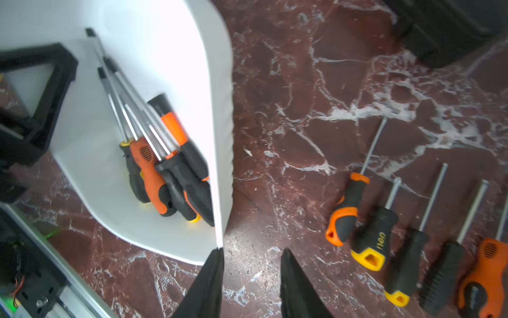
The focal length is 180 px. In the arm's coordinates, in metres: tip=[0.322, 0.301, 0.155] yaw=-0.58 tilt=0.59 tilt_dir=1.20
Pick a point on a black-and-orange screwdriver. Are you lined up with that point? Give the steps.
Black-and-orange screwdriver: at (343, 219)
Spot straight below the gripper: (266, 211)
Error right in the picture ≈ 0.086 m
Error up in the picture ≈ -0.002 m
Picture right, in the arm's axes = (cos(yaw), sin(yaw)) = (cos(-0.58), sin(-0.58)) = (0.836, -0.548)
Picture up, in the arm's axes = (-sin(yaw), cos(yaw)) = (0.548, 0.836)
Move = error right × picture right + error up × picture up = 0.086 × (0.836, -0.548) + (-0.002) × (0.548, 0.836) = (0.071, -0.049) m
Goal = tip + move = (0.322, 0.301) + (0.071, -0.049) = (0.393, 0.252) m
Distance to move = √(0.071² + (-0.049)²) = 0.086 m
Lined up (within 0.02 m)? 0.086 ≥ 0.02, so no
